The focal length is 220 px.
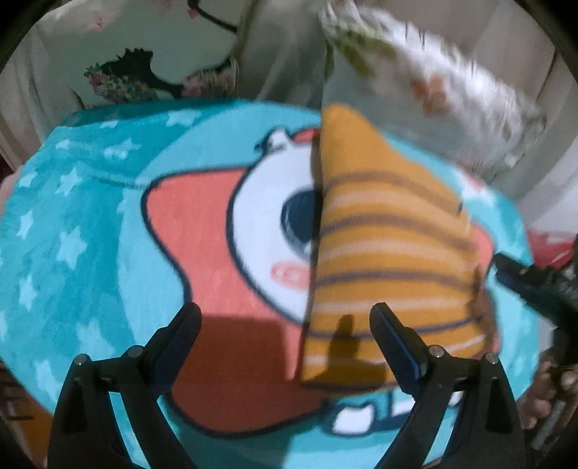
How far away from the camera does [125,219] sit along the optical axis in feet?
0.627

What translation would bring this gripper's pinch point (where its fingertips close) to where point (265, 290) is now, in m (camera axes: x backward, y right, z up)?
(-0.054, -0.017, -0.006)

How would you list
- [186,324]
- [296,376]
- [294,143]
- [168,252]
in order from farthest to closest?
[294,143] → [168,252] → [296,376] → [186,324]

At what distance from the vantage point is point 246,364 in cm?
15.6

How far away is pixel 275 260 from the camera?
7.79 inches

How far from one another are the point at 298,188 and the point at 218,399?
21.8cm

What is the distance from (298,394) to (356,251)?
12.5cm

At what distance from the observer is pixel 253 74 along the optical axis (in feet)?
1.014

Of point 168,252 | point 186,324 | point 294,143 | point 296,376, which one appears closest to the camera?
point 186,324

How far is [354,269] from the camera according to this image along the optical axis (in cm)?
15.1

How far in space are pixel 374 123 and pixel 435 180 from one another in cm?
17.8

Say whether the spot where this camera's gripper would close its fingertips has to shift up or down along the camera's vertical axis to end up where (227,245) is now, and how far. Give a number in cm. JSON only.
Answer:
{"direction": "up", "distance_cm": 3.1}

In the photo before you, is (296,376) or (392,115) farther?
(392,115)

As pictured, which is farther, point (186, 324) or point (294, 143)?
point (294, 143)

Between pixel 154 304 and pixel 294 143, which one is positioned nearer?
pixel 154 304

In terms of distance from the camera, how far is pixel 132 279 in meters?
0.168

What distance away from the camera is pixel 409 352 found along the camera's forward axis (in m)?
0.068

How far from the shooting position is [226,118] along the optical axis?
279 millimetres

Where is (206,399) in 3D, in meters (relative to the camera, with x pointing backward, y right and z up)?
(-0.137, -0.063, -0.126)

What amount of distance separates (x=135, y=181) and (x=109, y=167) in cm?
5.9

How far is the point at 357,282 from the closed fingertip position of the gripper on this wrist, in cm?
5.3

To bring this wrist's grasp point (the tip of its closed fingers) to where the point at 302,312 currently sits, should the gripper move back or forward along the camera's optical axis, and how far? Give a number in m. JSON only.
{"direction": "forward", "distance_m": 0.051}

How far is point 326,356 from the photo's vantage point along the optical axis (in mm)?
134

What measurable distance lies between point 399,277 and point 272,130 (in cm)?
24.3

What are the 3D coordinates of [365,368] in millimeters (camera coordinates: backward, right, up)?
(-122, 52, -83)

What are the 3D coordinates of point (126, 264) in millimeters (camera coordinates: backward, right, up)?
(-172, -152, -22)

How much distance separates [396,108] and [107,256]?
43.8 centimetres
